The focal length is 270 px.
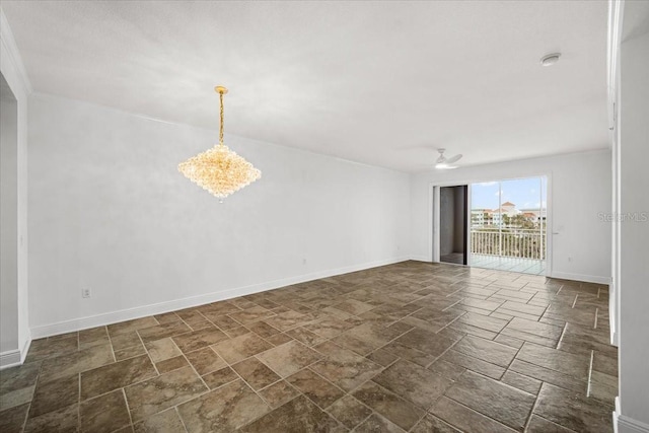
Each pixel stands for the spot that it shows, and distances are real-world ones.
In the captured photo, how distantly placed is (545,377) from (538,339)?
82cm

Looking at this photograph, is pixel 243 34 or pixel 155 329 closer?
pixel 243 34

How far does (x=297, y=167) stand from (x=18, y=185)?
3.59 meters

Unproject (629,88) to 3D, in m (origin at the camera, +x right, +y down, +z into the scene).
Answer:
(1.72, -0.72, 1.55)

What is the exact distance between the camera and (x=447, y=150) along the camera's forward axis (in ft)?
16.8

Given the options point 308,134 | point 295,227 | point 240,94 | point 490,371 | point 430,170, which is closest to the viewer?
point 490,371

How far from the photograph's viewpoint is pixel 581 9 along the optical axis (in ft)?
5.43

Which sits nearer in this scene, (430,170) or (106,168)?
(106,168)

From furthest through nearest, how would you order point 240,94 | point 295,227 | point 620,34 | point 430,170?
point 430,170, point 295,227, point 240,94, point 620,34

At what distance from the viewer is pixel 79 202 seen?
10.1 ft

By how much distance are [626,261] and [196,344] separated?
11.2 feet

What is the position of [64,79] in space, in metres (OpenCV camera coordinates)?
(-2.44, -1.29, 2.58)

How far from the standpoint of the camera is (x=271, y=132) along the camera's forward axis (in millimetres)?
4137

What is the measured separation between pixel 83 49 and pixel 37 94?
54.8 inches

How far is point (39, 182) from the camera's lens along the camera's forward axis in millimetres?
2887

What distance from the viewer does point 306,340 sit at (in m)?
2.85

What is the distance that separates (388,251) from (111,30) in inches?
260

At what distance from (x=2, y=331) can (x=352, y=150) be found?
4941 millimetres

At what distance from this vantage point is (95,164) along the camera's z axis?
3186 millimetres

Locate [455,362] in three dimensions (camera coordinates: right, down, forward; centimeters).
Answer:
(115, 127, 240)

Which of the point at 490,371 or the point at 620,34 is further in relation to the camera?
the point at 490,371

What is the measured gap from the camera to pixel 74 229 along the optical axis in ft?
10.0

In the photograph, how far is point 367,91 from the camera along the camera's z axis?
2787 millimetres
